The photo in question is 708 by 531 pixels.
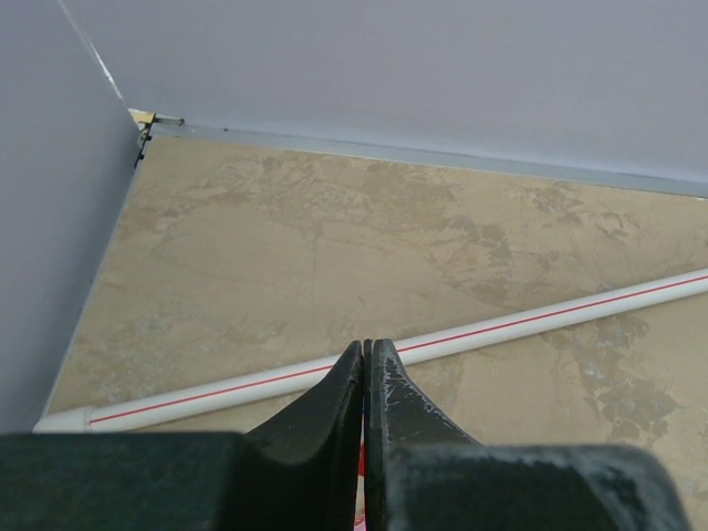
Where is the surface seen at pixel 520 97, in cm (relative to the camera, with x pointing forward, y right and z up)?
(51.2, 18.5, 18.6)

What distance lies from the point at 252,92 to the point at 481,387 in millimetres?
420

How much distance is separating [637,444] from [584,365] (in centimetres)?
8.8

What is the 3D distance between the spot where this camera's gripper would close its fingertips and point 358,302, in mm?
361

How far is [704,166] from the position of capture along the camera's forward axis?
55.7cm

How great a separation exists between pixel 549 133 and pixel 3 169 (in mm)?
554

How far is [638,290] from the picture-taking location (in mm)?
487

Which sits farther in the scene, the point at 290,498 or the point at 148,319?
the point at 148,319

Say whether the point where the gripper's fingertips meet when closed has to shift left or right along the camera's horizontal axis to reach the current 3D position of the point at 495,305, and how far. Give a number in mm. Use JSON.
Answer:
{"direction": "right", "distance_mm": 147}

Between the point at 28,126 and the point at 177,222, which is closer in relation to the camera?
the point at 28,126

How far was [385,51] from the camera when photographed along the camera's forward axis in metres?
0.49

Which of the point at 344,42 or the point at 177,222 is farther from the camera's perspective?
the point at 177,222

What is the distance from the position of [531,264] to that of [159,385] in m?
0.41

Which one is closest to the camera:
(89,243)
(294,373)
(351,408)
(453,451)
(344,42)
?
(453,451)

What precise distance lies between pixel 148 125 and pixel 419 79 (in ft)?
1.14

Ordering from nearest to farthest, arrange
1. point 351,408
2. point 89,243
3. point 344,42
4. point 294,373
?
point 351,408 < point 294,373 < point 344,42 < point 89,243

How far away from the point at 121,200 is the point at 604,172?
0.59 metres

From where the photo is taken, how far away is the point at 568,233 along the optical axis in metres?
0.54

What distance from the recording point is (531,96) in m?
0.51

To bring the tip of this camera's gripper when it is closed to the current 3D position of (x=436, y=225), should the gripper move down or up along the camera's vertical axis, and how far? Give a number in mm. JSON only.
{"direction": "up", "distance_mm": 73}

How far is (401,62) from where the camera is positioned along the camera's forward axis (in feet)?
1.63

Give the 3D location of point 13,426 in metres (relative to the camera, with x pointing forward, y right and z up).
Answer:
(0.468, -0.314, -0.150)

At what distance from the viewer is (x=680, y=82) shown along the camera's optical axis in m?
0.46

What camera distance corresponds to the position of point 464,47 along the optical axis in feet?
1.53

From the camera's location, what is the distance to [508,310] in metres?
0.50

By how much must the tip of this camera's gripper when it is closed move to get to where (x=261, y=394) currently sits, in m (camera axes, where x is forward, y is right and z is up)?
(0.299, -0.090, -0.093)

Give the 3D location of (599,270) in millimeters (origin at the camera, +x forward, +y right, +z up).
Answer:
(519, 281, -6)
